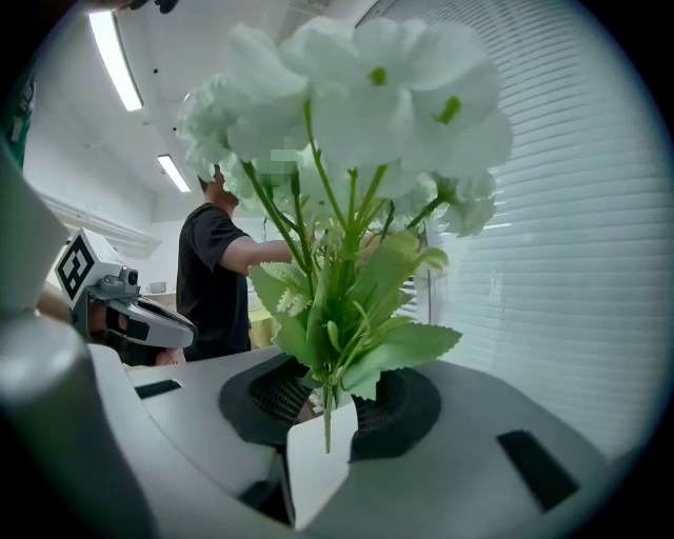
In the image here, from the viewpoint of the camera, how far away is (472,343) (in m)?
0.26

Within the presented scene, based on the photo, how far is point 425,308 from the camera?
0.35 m

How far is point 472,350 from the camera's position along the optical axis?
25.9 centimetres

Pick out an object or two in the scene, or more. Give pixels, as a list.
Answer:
- stems [329, 391]

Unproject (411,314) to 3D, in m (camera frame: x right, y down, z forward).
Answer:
(0.208, 0.135, 0.398)

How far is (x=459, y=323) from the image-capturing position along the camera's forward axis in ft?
0.95

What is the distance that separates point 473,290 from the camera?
266mm

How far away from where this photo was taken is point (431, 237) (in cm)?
34.5

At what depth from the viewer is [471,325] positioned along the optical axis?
26.7 centimetres

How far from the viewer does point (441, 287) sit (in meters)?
0.33

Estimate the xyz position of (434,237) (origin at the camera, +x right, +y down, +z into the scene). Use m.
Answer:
(0.236, -0.065, 0.338)
